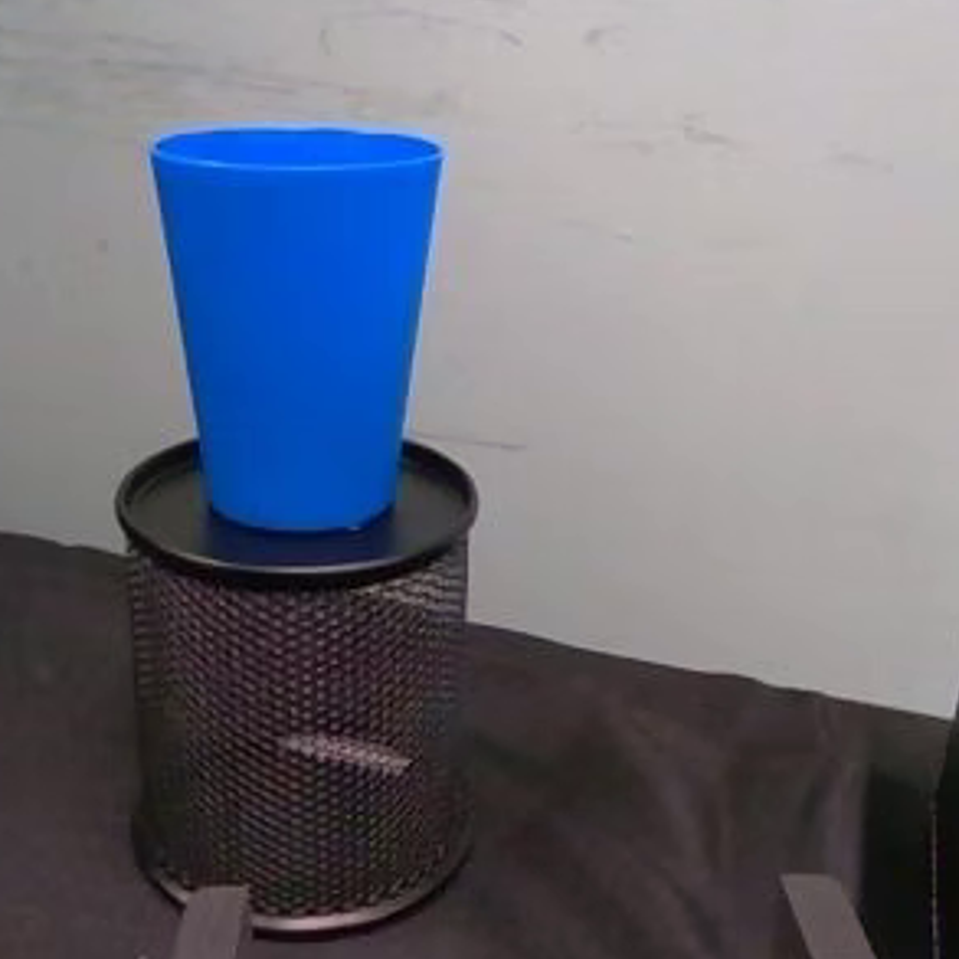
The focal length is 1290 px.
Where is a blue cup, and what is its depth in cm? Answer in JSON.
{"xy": [296, 230], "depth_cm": 25.2}
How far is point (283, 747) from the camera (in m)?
0.282
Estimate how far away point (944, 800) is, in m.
0.340
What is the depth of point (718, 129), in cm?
64.3
